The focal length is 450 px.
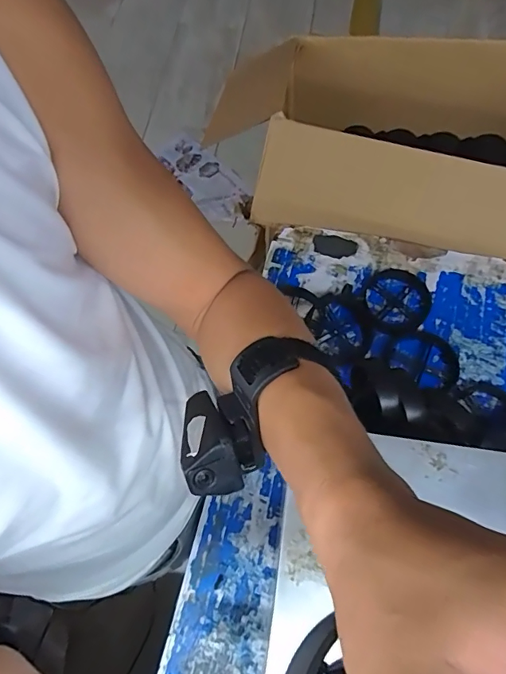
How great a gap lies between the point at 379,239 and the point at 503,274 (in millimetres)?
199

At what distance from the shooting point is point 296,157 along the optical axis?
31.94 inches

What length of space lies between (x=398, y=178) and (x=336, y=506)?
28.86 inches

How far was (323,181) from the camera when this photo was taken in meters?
0.81

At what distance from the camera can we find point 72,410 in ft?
0.85

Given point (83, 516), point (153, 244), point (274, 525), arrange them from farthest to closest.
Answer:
point (274, 525) → point (83, 516) → point (153, 244)

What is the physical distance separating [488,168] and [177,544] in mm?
717

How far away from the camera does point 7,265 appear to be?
19.8cm

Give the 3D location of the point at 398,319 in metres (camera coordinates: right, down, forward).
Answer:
(0.219, -0.027, 0.675)

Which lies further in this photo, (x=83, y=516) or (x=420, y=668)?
(x=83, y=516)

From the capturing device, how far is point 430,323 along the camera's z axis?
672 mm

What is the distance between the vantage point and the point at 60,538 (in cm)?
30.6

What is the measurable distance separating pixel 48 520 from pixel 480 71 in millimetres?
1133

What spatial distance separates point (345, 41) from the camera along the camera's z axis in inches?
40.63

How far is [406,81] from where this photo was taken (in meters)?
1.03

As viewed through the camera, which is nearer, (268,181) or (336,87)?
(268,181)

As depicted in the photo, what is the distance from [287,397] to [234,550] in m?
0.42

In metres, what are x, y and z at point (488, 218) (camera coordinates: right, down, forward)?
(0.391, -0.196, 0.748)

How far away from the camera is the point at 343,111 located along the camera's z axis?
1.16 meters

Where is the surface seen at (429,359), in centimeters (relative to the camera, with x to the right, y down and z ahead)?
(25.8, 3.3, 65.4)

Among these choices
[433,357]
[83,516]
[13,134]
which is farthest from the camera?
[433,357]

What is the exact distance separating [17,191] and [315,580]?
39.0 cm

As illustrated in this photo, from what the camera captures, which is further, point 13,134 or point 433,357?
point 433,357
